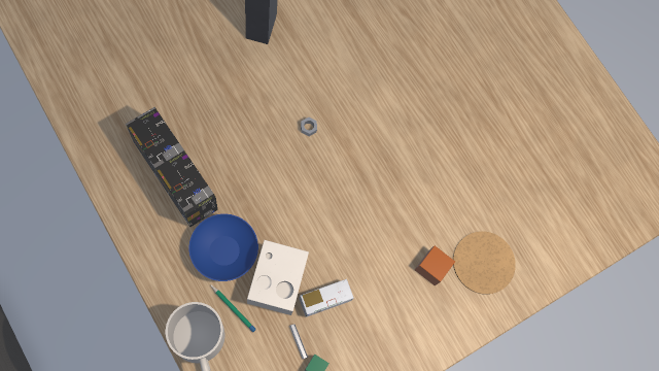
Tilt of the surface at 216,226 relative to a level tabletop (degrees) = 40
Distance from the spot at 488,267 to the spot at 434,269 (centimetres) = 10.5
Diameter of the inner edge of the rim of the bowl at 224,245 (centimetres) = 10.1
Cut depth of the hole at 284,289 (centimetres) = 1.1
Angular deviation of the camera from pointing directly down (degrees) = 17
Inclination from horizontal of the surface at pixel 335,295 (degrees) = 0
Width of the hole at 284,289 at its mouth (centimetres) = 2.6
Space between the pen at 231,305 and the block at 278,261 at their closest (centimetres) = 1.7
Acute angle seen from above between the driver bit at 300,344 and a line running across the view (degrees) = 67
